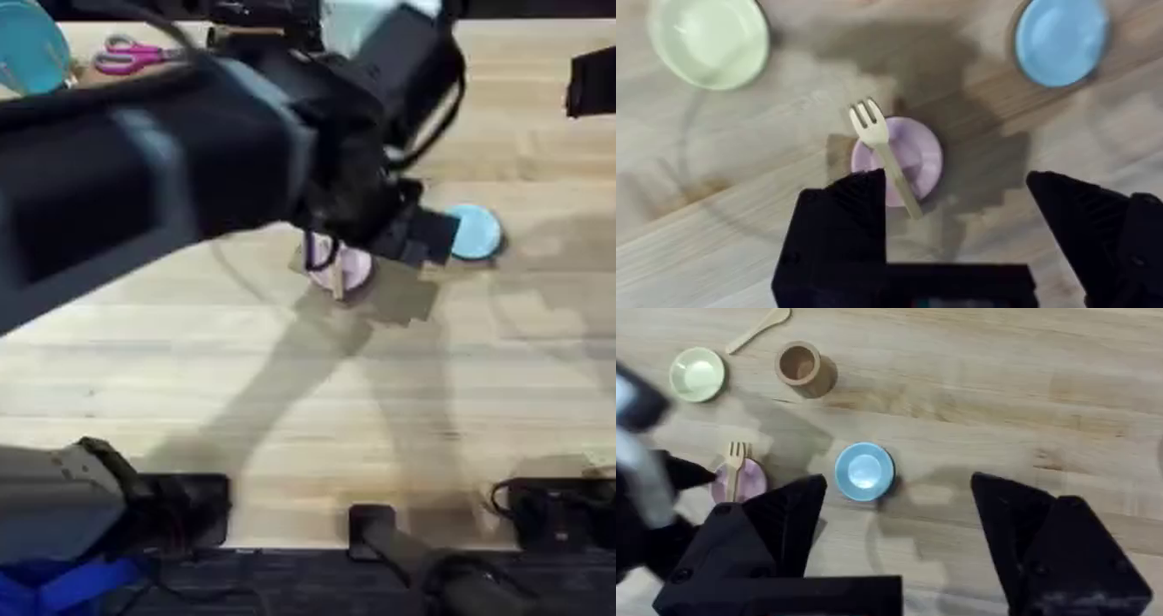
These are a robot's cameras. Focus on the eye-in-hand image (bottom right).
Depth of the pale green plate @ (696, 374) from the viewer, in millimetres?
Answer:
464
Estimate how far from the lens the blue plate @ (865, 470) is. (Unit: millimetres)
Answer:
433
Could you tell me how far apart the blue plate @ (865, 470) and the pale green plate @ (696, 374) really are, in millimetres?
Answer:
282
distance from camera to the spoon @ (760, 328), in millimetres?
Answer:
466
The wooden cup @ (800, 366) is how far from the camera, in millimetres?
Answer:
430
